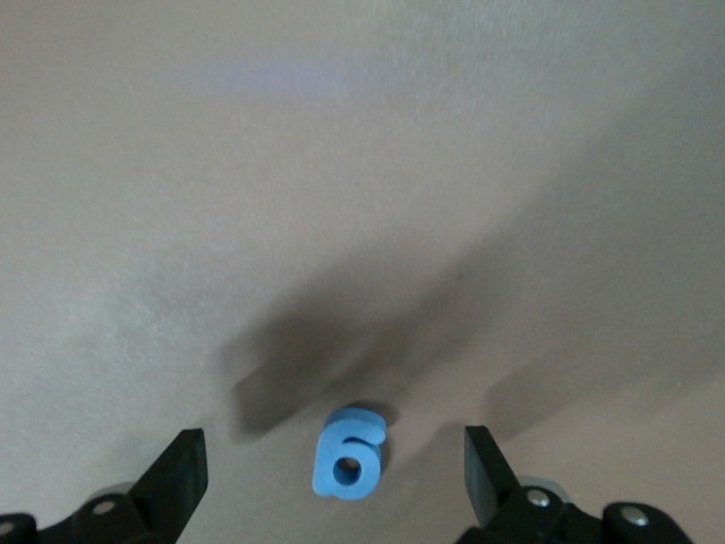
I need the width of the small blue letter at (349, 452).
[A] 23 mm [B] 44 mm
A
Measure the tabletop at (340, 170) to the small blue letter at (349, 452), straight line.
[A] 30 mm [B] 54 mm [C] 97 mm [D] 174 mm
C
From the camera, how far is the small blue letter at (349, 452)?
[A] 86 mm [B] 154 mm
B
What is the longest measurement of the small blue letter at (349, 452)?
[A] 34 mm [B] 50 mm [C] 16 mm [D] 24 mm
A
